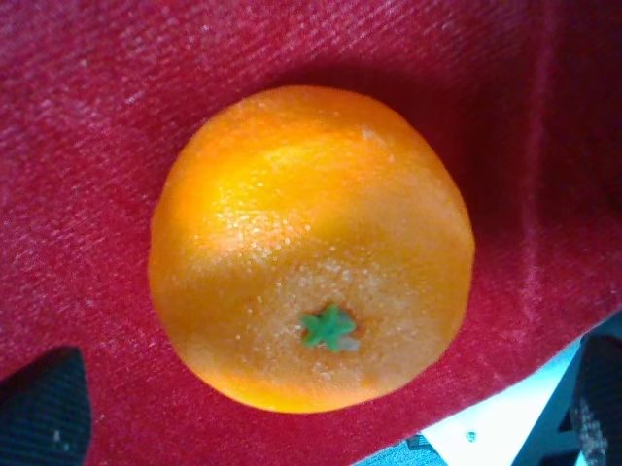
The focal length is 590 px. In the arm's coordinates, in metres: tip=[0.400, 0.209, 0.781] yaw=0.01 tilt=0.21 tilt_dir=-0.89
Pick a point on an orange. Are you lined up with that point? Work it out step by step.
Orange: at (312, 252)
Spot straight below the gripper: (332, 380)
Gap right in the picture ≈ -0.004 m
Gap up in the picture ≈ 0.032 m
Picture right, in the arm's axes = (cos(yaw), sin(yaw)) = (cos(0.01), sin(0.01)) = (1.000, 0.010)
Picture up, in the arm's axes = (-sin(yaw), cos(yaw)) = (-0.010, 1.000)
Move = gap right × picture right + gap up × picture up = -0.004 × (1.000, 0.010) + 0.032 × (-0.010, 1.000) = (-0.004, 0.032) m
New position = tip + move = (0.400, 0.209) + (-0.004, 0.032) = (0.396, 0.241) m
Length of the move = √((-0.004)² + 0.032²) = 0.032 m
Lined up (within 0.02 m)? 0.032 ≥ 0.02, so no
